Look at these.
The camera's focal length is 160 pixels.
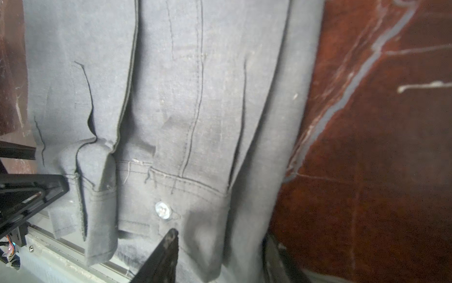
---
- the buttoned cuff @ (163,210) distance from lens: 11 centimetres
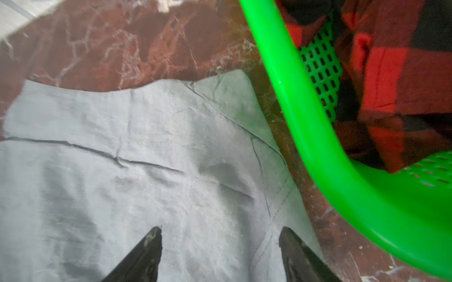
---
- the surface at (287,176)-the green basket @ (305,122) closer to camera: The green basket @ (305,122)
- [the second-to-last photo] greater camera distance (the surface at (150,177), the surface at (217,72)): The surface at (150,177)
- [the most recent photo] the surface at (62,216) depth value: 23 centimetres
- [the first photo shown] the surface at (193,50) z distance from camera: 9 centimetres
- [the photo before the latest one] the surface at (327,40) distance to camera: 7 centimetres
